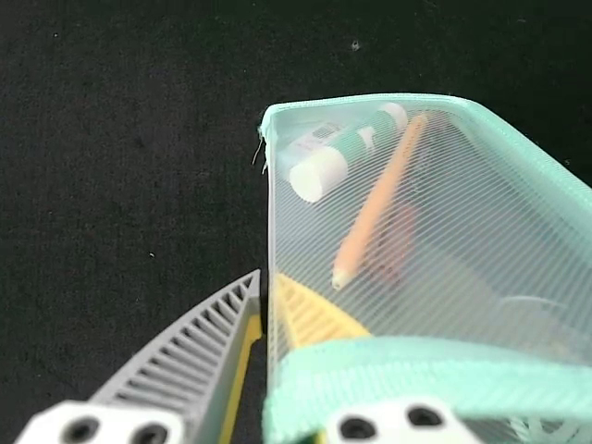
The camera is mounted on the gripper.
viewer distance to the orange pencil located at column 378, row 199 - 18.6 centimeters
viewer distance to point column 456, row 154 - 19.4 centimeters
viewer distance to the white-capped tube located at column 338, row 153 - 20.0 centimeters
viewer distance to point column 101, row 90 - 25.4 centimeters
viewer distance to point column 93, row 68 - 25.6 centimeters
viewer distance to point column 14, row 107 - 25.7 centimeters
